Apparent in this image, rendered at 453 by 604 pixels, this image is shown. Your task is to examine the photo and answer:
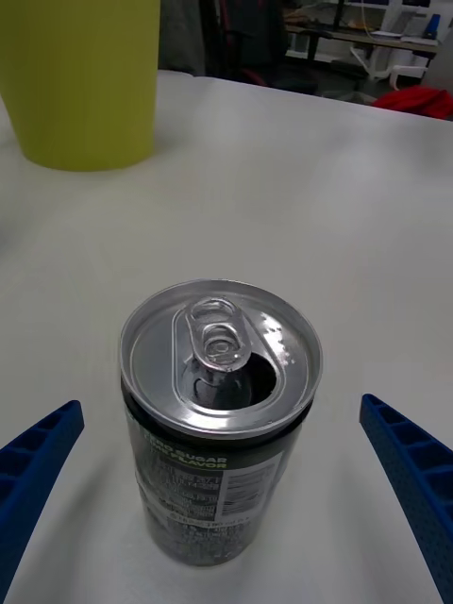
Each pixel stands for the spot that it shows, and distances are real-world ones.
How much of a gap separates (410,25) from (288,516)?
3876 millimetres

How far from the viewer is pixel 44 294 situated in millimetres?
259

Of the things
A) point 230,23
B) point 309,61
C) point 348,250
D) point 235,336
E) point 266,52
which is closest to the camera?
point 235,336

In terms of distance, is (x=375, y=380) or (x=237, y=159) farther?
(x=237, y=159)

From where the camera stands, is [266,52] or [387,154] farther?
[266,52]

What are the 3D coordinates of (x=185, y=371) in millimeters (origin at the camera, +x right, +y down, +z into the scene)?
(-10, 17, 92)

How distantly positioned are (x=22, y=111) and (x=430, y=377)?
0.43m

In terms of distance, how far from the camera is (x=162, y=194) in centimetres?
38.5

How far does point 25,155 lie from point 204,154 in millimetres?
212

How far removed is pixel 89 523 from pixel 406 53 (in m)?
3.96

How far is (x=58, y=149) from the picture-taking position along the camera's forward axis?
0.39 metres

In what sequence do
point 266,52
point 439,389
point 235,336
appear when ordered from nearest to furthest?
point 235,336, point 439,389, point 266,52

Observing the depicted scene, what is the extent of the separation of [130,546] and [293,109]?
72.5cm

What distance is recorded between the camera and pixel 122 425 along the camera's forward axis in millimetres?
190

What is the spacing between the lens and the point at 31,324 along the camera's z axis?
9.33 inches

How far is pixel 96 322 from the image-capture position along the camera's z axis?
0.797 feet

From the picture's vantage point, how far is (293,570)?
0.15m

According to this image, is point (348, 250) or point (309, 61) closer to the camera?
point (348, 250)

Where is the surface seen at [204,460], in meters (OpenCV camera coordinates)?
(-0.005, 0.036, 0.084)

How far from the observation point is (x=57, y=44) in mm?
321

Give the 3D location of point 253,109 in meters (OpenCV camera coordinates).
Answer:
(0.050, -0.350, 0.663)

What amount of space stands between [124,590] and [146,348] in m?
0.11

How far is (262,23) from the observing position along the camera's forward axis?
2332 mm
